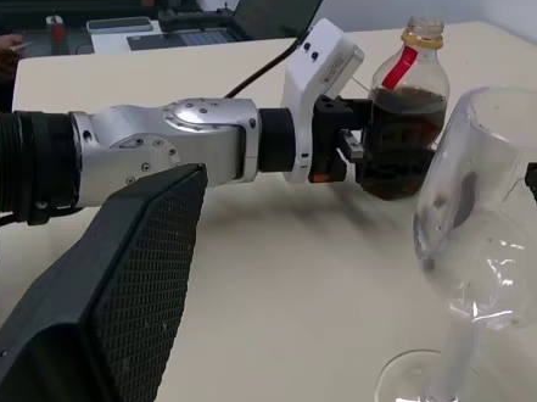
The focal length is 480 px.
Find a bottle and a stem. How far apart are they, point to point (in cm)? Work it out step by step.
Bottle: pixel (412, 89), depth ≈ 36.3 cm
Stem: pixel (449, 370), depth ≈ 25.0 cm
Gap in the image plane ≈ 15.9 cm
Depth gap = 36.3 - 25.0 = 11.3 cm
Straight-line distance = sqrt(gap in the image plane^2 + depth gap^2) = sqrt(15.9^2 + 11.3^2) = 19.5 cm
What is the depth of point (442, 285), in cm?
19.9
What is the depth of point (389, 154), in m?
0.380
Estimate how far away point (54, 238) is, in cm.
33.3
